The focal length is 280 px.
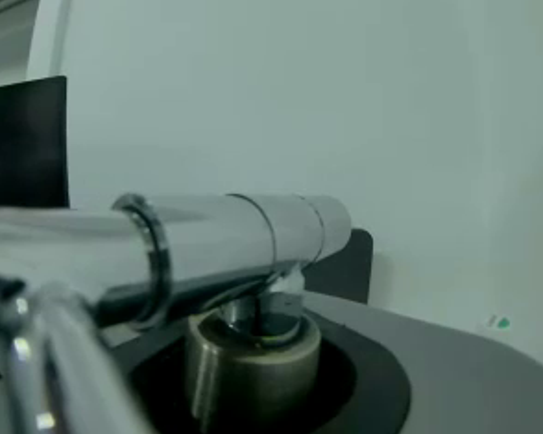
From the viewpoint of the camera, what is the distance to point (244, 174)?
45.5 cm

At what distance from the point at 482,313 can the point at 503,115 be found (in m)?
0.336

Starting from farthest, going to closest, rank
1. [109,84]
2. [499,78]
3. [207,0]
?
[109,84] > [207,0] > [499,78]

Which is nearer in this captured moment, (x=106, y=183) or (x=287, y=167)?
(x=287, y=167)

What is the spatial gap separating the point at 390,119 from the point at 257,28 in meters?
0.270

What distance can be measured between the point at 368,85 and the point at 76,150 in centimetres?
57.4

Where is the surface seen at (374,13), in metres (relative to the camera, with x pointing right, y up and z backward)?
(0.181, 0.327, -0.372)

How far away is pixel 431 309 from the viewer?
46.6 cm

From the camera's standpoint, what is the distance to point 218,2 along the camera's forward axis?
393mm

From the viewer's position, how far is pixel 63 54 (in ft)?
1.467

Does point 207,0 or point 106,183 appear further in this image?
point 106,183

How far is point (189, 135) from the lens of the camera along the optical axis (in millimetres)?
453

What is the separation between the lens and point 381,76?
396mm

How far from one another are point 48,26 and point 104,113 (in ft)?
0.920

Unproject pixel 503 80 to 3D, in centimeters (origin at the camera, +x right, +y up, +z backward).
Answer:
(38.3, 19.5, -34.7)

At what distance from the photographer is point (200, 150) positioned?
45.6cm

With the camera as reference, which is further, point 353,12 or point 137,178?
point 137,178

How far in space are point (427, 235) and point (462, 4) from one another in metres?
0.408

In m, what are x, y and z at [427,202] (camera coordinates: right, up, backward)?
(0.253, 0.015, -0.431)

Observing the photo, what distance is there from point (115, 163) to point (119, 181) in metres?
0.037

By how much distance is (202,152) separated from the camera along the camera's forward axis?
17.95 inches

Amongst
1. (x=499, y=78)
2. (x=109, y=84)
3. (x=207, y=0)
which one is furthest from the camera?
(x=109, y=84)

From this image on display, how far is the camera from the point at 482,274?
440 mm
